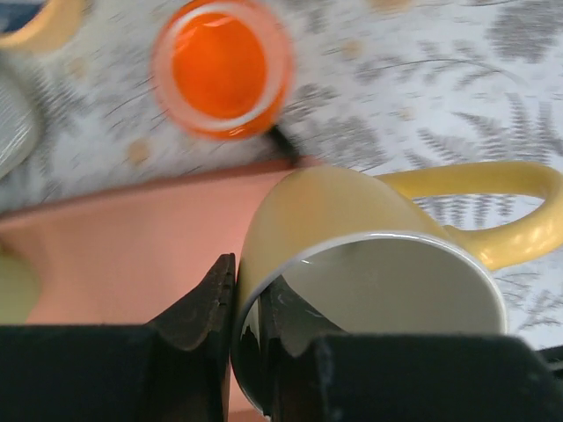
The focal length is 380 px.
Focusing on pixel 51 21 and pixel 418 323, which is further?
pixel 51 21

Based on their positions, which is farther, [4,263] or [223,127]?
[4,263]

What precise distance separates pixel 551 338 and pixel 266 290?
14.50 inches

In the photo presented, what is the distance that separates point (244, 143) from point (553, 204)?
0.23 m

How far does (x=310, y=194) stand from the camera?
131 millimetres

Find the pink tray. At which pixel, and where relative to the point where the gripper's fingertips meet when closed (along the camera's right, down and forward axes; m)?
(132,237), offset (-0.111, 0.002, 0.160)

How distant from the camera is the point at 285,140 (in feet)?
1.02

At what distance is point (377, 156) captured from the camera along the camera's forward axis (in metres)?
0.32

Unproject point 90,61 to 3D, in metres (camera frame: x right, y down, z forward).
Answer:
(-0.154, -0.120, 0.291)

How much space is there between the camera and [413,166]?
0.32 metres

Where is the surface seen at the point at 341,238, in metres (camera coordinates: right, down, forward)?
(0.015, 0.007, 0.097)

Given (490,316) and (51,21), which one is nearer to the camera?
(490,316)

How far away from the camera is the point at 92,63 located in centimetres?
29.2

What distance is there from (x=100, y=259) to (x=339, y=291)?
23.0 centimetres

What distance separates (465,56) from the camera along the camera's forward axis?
30.3cm

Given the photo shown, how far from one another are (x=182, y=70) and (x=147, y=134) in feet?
0.34

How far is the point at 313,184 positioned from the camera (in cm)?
14.0

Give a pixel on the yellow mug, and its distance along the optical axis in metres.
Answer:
(369, 255), 0.176 metres

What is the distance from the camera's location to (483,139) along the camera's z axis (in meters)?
0.32
